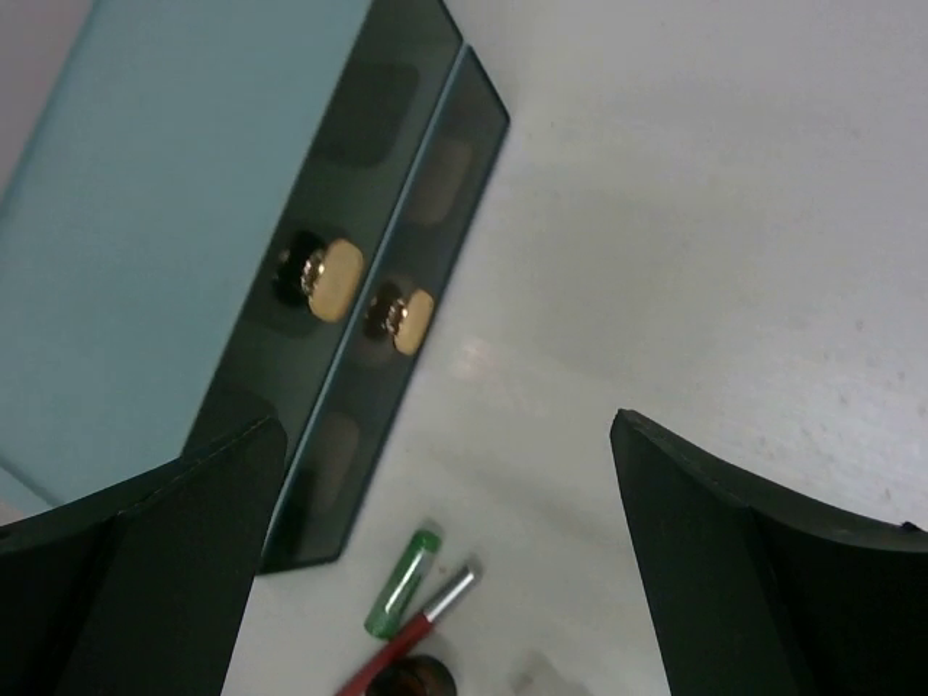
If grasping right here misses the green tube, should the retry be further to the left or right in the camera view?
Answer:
Left.
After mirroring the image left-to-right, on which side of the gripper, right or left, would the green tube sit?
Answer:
Right.
